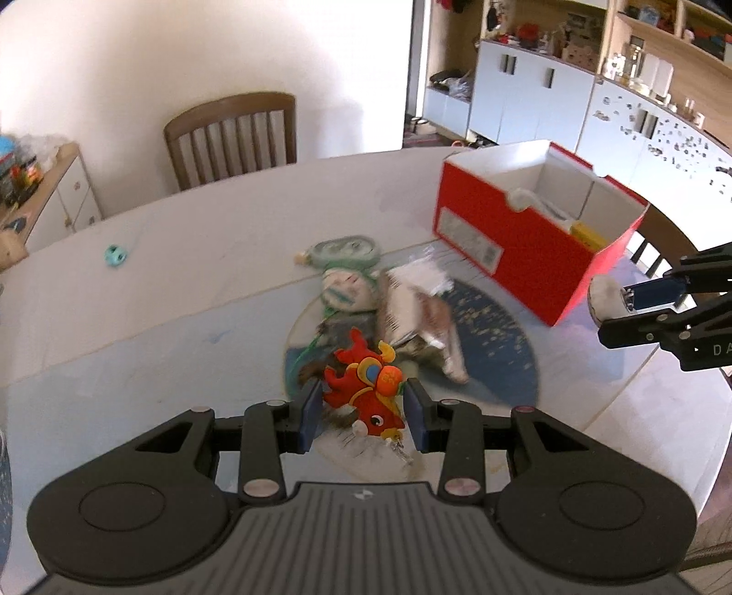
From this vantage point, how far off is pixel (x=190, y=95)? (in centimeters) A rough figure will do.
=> From the viewpoint of this photo, pixel (x=190, y=95) is 88cm away.
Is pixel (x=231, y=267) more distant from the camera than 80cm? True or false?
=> false
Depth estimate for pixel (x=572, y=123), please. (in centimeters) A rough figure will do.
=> Relative to the camera, pixel (x=572, y=123) sits at a depth of 161cm.
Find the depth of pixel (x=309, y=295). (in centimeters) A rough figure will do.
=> From the lens, pixel (x=309, y=295) is about 36cm away.
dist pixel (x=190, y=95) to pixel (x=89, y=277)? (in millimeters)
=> The direct distance between pixel (x=190, y=95) and pixel (x=89, y=277) works out to 845mm.
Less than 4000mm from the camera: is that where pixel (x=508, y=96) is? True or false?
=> true
